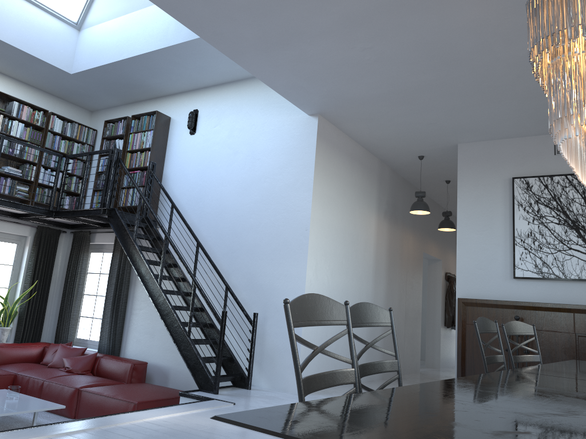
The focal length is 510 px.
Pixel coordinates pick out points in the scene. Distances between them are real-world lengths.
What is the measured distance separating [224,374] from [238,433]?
2.62 metres

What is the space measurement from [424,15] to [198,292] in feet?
14.5

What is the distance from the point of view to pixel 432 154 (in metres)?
7.47

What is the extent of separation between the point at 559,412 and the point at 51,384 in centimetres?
623

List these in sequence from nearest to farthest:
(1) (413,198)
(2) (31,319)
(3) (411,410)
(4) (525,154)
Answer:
(3) (411,410) → (4) (525,154) → (2) (31,319) → (1) (413,198)

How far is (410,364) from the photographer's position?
869 centimetres

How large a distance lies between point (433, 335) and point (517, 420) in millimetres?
9810

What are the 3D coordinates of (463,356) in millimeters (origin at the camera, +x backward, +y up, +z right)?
(-6249, -1940, 2098)

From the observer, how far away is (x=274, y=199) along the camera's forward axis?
6379mm

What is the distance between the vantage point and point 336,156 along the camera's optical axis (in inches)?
263

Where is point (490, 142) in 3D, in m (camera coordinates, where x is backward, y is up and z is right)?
(-6.72, 0.75, 2.62)

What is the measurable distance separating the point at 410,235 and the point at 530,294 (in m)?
3.08

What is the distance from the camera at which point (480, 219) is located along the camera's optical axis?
657 centimetres

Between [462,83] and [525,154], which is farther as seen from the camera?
[525,154]

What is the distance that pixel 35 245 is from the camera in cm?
783

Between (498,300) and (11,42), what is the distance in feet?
23.2

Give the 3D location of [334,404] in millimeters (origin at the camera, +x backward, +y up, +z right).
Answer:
(-1136, -460, 93)

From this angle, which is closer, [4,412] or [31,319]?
[4,412]

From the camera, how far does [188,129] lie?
750 cm

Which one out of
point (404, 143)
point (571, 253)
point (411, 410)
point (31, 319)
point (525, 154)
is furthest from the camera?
point (31, 319)

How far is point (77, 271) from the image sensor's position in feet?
26.0

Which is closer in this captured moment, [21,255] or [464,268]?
[464,268]

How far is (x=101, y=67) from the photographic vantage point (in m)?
7.12
